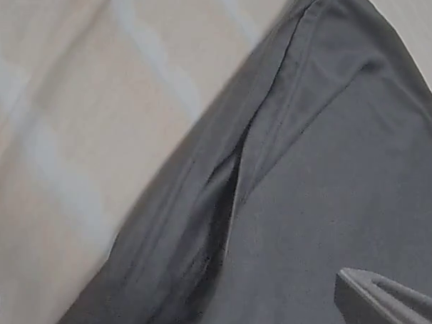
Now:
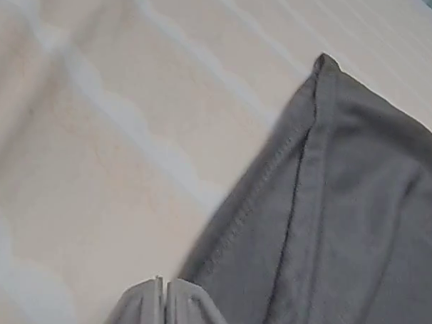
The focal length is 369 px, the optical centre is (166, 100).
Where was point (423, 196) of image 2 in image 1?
[381, 79]
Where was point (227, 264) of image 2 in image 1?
[249, 58]
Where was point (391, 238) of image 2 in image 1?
[351, 89]
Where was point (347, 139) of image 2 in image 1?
[335, 18]
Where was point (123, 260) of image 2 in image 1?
[193, 38]
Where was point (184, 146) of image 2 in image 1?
out of view
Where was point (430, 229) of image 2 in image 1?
[380, 100]
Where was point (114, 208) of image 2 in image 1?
[190, 8]
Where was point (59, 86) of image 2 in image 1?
out of view
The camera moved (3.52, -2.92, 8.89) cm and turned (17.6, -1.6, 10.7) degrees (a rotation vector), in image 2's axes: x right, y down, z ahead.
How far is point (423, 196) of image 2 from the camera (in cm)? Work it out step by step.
Same point in image 1: (381, 79)
Lens distortion: too large to triangulate
Estimated depth: about 21.8 cm
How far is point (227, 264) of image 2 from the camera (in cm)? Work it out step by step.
Same point in image 1: (249, 58)
Lens distortion: too large to triangulate
Estimated depth: about 13.2 cm
